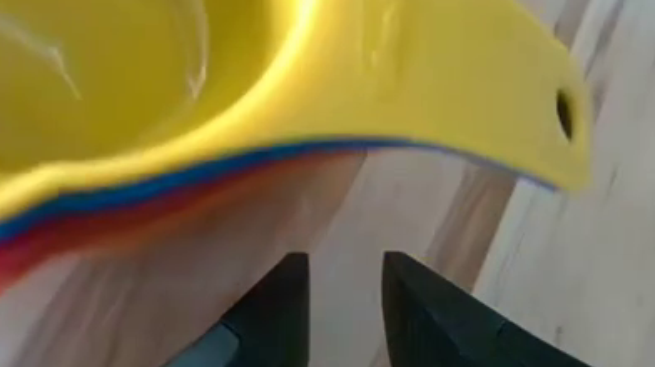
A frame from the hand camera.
sideways + vertical offset from gripper axis to the yellow cup seen at (55,37)
In m, please. No need to be exact. Digits only. Positive means left and up. -> [0.06, 0.05]
Along the approach axis only, how far from the fingertips to the yellow cup seen at (55,37) in m? No need to be exact. Digits only. -> 0.01
